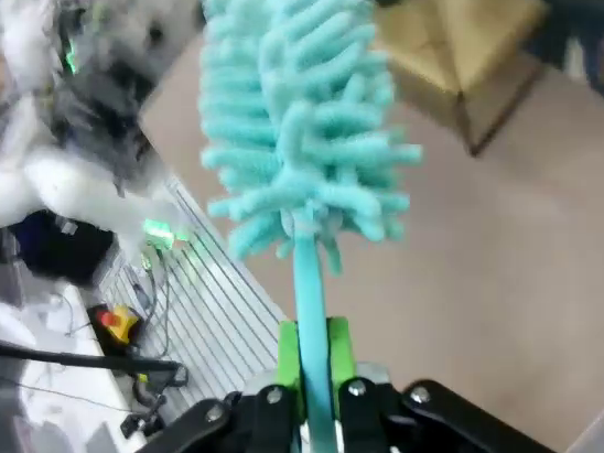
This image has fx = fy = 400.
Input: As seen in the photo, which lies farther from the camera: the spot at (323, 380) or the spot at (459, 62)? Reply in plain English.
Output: The farther one is the spot at (459, 62).
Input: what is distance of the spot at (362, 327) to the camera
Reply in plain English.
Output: It's about 0.598 metres away.
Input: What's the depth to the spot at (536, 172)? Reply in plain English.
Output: I'd estimate 0.491 metres.
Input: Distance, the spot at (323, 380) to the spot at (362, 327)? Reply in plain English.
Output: 0.499 metres or so.
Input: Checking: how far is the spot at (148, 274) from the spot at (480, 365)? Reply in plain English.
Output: Roughly 0.933 metres in a straight line.
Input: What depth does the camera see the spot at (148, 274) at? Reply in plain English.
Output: It's 1.107 metres away.
